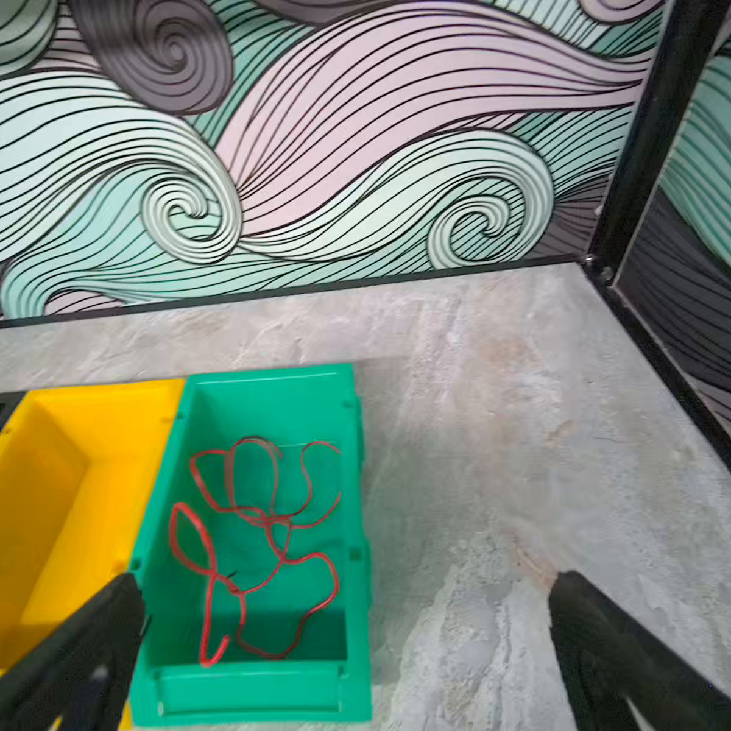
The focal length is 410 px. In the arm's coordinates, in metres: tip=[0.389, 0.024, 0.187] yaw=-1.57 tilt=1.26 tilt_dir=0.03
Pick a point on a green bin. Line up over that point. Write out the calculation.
Green bin: at (248, 692)
Spot straight below the gripper: (364, 703)
Error right in the image ≈ -0.057 m
Error up in the image ≈ 0.005 m
Image right, in the arm's axes = (cos(yaw), sin(yaw)) = (cos(-1.57), sin(-1.57)) = (0.001, -1.000)
Image up, in the arm's axes = (-sin(yaw), cos(yaw)) = (1.000, 0.001)
Move = error right × image right + error up × image up = -0.057 × (0.001, -1.000) + 0.005 × (1.000, 0.001) = (0.005, 0.057) m
New position = tip + move = (0.389, 0.024) + (0.005, 0.057) = (0.394, 0.081) m
Distance to move = √(0.005² + 0.057²) = 0.057 m
Lined up to begin with (within 0.02 m)? 0.057 ≥ 0.02, so no
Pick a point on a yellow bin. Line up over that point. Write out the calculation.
Yellow bin: at (8, 571)
Spot straight below the gripper: (364, 703)
Error right in the image ≈ -0.228 m
Error up in the image ≈ 0.068 m
Image right, in the arm's axes = (cos(yaw), sin(yaw)) = (cos(-1.57), sin(-1.57)) = (0.001, -1.000)
Image up, in the arm's axes = (-sin(yaw), cos(yaw)) = (1.000, 0.001)
Move = error right × image right + error up × image up = -0.228 × (0.001, -1.000) + 0.068 × (1.000, 0.001) = (0.068, 0.228) m
New position = tip + move = (0.389, 0.024) + (0.068, 0.228) = (0.457, 0.252) m
Distance to move = √(0.068² + 0.228²) = 0.238 m
Lined up to begin with (within 0.02 m)? 0.238 ≥ 0.02, so no
